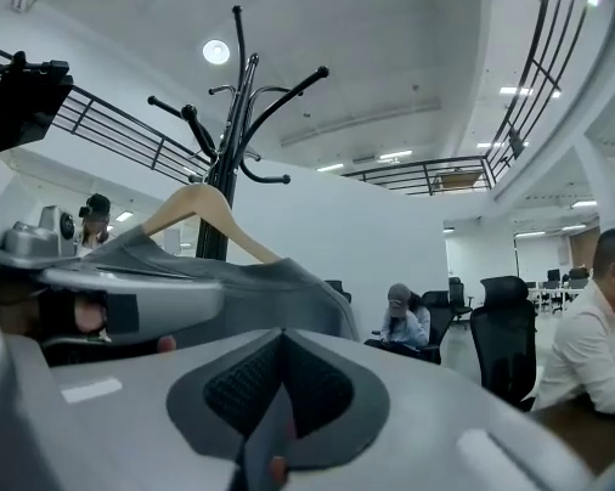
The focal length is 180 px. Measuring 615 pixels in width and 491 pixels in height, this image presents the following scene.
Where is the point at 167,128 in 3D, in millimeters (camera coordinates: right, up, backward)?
(-2953, 2519, -2853)

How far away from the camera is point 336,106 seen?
13.953 ft

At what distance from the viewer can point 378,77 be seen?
331.2 cm

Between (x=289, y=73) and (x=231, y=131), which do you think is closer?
(x=231, y=131)

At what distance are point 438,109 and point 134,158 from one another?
23.515 ft

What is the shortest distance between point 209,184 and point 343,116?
5701 mm

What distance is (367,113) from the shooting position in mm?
4420

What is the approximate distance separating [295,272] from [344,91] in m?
5.397

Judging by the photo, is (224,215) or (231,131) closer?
(224,215)

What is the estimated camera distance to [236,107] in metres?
0.313

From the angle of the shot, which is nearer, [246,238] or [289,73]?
[246,238]

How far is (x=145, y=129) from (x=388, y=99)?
18.608ft

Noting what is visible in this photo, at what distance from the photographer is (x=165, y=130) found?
283.0 cm

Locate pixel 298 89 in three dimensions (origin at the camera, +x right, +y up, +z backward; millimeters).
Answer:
(-11, 273, -262)

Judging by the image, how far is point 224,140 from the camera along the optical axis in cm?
29.3

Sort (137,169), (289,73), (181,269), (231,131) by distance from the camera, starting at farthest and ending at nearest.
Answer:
(289,73) > (137,169) > (231,131) > (181,269)

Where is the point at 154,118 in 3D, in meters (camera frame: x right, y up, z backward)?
(-3.059, 2.604, -2.537)

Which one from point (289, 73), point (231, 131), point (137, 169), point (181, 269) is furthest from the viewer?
point (289, 73)

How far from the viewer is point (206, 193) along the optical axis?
225mm

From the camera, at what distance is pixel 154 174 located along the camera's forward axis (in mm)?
2676

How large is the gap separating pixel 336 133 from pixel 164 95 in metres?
4.684

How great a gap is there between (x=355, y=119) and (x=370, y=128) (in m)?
0.506

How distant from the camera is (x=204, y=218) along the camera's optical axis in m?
0.224
